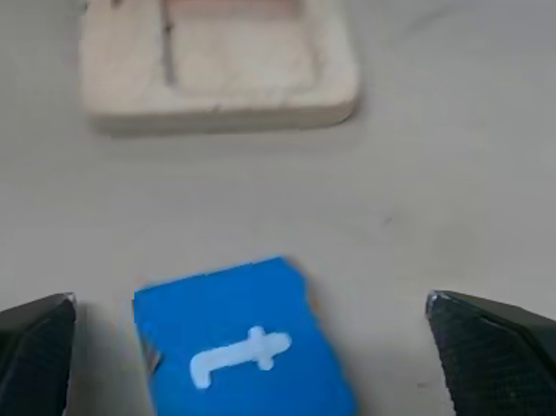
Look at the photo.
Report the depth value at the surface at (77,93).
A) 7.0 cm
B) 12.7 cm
B) 12.7 cm
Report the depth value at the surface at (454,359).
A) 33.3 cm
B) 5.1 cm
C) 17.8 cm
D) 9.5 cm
D) 9.5 cm
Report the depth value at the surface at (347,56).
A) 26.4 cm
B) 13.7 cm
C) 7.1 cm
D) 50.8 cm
B) 13.7 cm
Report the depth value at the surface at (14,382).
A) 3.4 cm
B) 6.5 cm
B) 6.5 cm
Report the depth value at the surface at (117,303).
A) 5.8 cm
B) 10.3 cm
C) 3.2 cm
B) 10.3 cm
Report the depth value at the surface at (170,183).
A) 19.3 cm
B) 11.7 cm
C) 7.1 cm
B) 11.7 cm
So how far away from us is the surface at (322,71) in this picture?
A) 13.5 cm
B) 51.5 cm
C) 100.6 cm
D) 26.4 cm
A) 13.5 cm
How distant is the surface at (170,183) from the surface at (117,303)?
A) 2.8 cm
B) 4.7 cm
A) 2.8 cm
